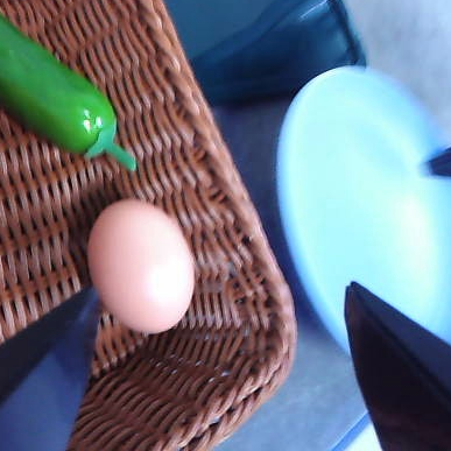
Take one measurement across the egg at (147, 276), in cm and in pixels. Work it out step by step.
Physical span ≈ 5.9 cm
Edges: (111, 205), (172, 326)
Apparent span = √((172 - 111)² + (326 - 205)²) = 136 px
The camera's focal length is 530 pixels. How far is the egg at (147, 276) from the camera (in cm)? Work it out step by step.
Distance from the camera = focal length · physical span / apparent span = 530 · 5.9 / 136 = 23.0 cm
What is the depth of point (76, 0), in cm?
26.6
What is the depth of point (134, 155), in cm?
26.0
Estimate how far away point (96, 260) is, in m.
0.226
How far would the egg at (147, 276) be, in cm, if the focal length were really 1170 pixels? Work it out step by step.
Distance from the camera = focal length · physical span / apparent span = 1170 · 5.9 / 136 = 50.8 cm
